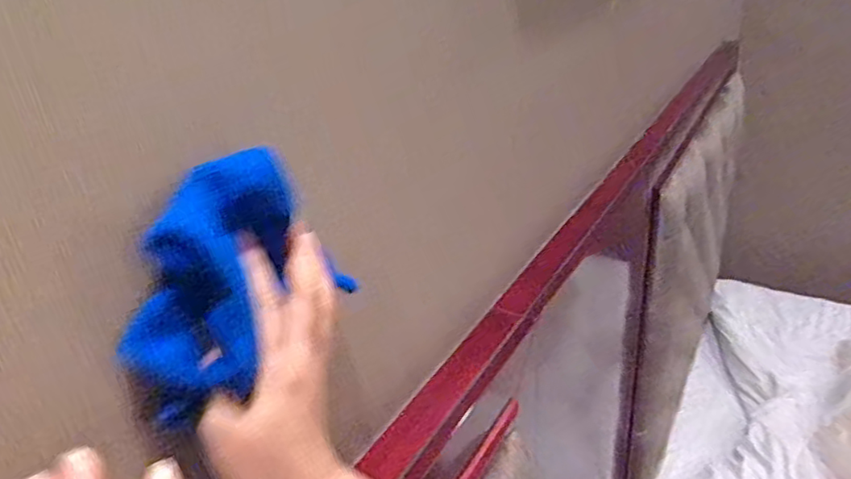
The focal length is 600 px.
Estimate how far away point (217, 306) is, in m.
0.28
